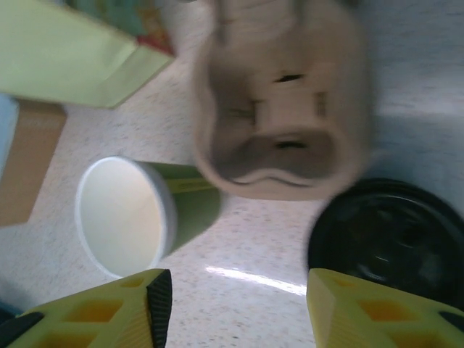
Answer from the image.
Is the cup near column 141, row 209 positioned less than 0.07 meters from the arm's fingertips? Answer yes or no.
no
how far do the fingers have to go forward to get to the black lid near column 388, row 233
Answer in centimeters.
7.9 centimeters forward.
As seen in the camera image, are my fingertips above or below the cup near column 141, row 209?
In the camera image, the fingertips are below the cup near column 141, row 209.
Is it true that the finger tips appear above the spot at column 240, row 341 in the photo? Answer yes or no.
Yes.
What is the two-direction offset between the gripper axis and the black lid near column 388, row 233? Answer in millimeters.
It's 99 millimeters right and 41 millimeters down.
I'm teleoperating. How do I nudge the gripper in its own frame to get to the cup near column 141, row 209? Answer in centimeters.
It's 6.8 centimeters left, 3.9 centimeters down and 10.3 centimeters forward.
